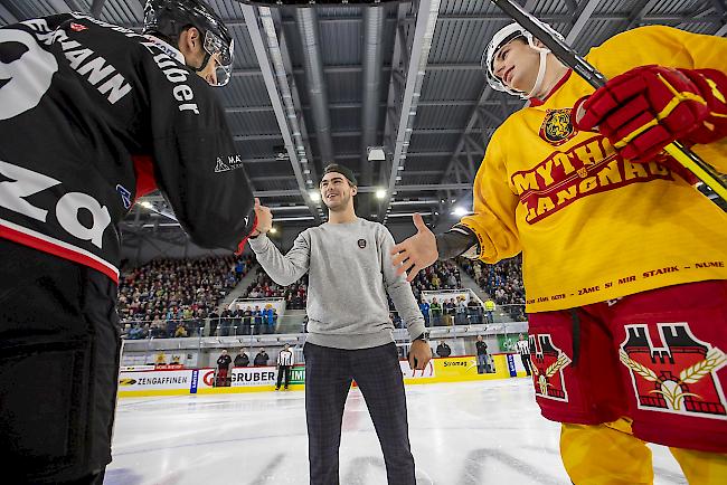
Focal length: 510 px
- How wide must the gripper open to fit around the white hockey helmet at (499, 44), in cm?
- I'd estimate 24 cm.
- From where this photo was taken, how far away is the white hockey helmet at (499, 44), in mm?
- It's roughly 1679 mm from the lens.
